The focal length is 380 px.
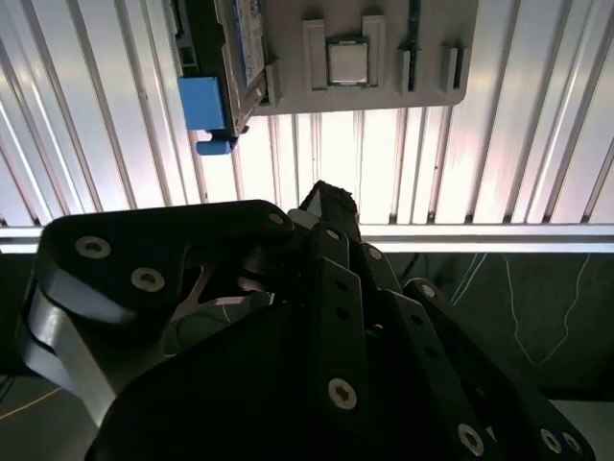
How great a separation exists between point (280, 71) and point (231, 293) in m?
0.262

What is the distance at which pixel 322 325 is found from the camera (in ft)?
0.261

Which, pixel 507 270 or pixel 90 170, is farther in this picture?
pixel 507 270

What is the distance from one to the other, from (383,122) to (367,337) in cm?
29.0

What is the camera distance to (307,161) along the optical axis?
0.374m

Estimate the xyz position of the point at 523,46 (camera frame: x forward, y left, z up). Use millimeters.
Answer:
(312, -181, 150)

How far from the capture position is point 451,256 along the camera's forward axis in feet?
4.691

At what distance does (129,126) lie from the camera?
0.364 m

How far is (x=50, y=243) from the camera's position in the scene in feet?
0.233

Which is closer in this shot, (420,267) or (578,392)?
(420,267)

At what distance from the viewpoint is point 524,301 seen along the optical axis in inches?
60.43

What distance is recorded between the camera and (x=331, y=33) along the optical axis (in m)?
0.306

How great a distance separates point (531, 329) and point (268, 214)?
1.850 m

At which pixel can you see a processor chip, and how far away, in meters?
[347, 60], 0.308 meters

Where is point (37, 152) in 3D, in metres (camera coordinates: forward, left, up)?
(0.382, 0.272, 0.077)

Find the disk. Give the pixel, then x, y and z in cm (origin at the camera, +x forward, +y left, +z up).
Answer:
[240, 38], at (21.3, 3.7, 10.6)

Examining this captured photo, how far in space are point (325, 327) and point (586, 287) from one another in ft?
5.942

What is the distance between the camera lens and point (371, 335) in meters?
0.096

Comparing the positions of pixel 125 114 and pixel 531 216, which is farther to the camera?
pixel 531 216
